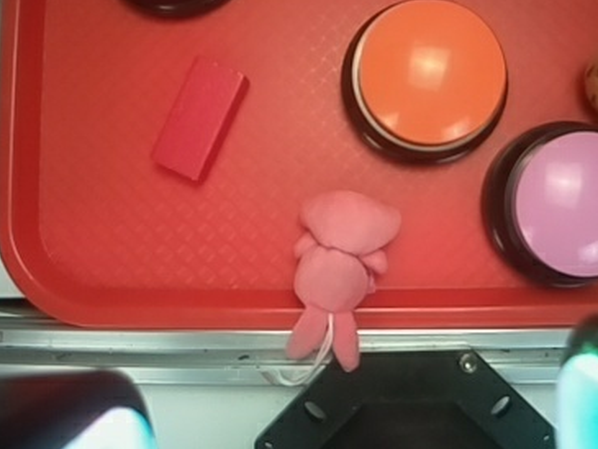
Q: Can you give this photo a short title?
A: Plush Toy Over the Edge
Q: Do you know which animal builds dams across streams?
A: The beaver
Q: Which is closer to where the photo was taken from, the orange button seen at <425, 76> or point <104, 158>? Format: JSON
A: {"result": "orange button seen at <425, 76>"}
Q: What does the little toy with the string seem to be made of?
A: It seems to be made of soft, stuffed fabric.
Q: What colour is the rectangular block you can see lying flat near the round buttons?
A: The block is a pinkish red.
